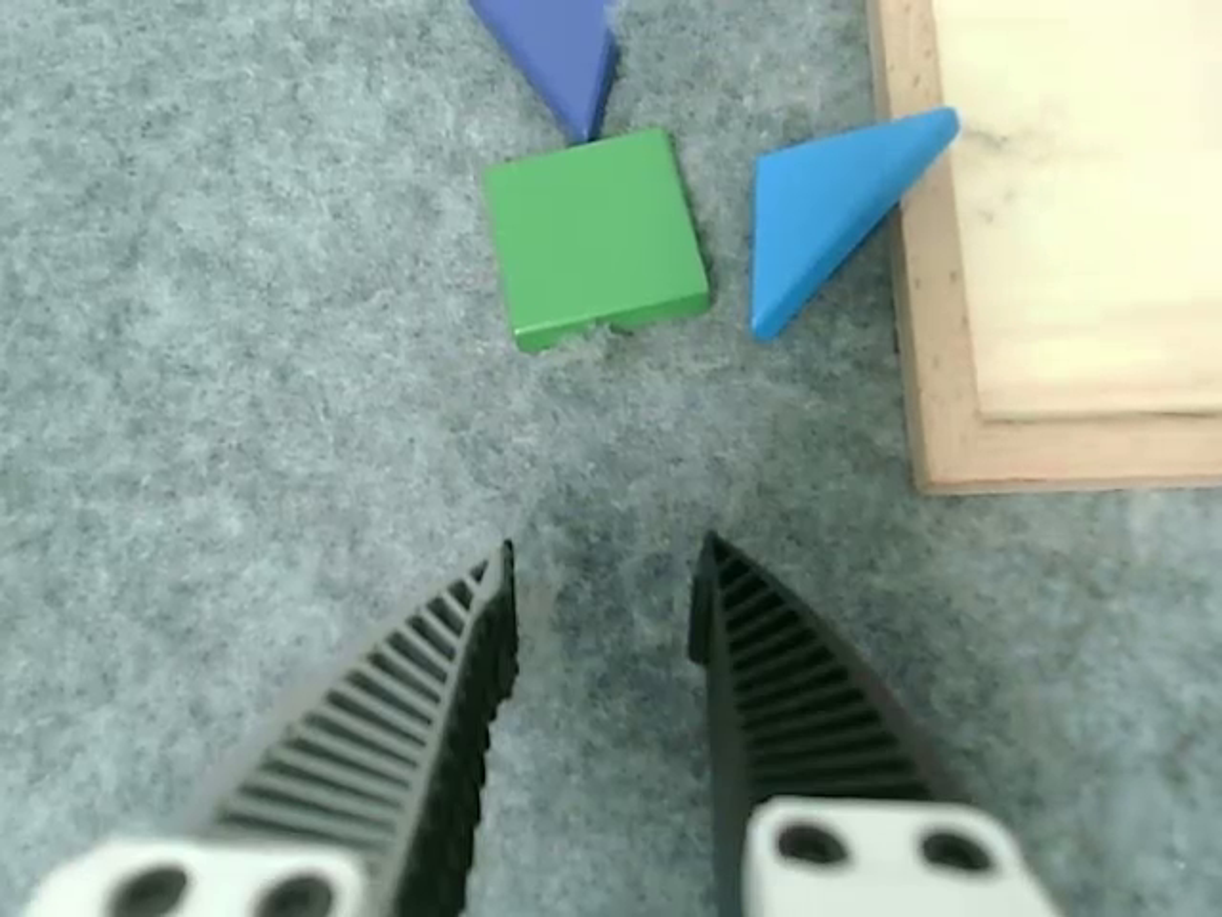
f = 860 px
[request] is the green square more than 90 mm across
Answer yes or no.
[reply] no
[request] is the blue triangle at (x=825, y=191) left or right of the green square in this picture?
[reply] right
